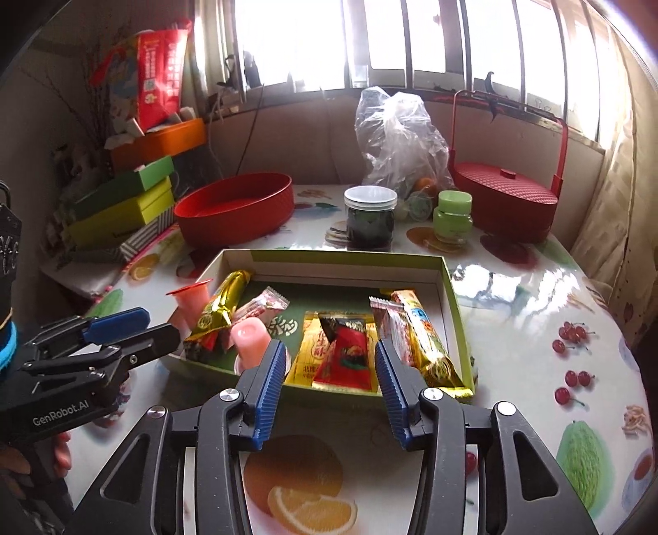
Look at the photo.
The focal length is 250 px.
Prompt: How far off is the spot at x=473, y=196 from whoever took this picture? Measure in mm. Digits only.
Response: 339

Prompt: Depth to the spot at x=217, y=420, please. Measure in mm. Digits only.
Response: 63

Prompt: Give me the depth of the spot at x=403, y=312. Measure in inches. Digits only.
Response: 7.3

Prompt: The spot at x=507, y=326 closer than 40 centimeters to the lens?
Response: yes

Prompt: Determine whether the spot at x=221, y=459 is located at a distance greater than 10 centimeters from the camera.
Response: no

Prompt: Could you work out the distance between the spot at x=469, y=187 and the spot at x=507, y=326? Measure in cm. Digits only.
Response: 24.3

